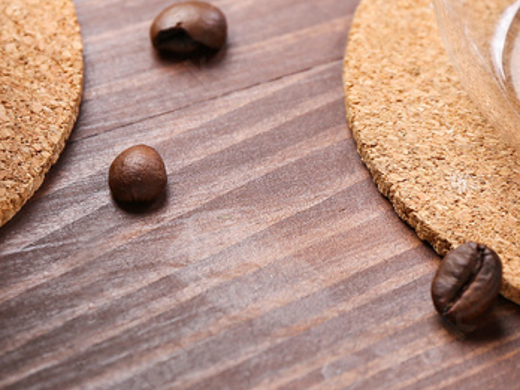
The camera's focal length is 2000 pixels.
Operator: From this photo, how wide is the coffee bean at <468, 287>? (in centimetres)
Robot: Around 0.9 cm.
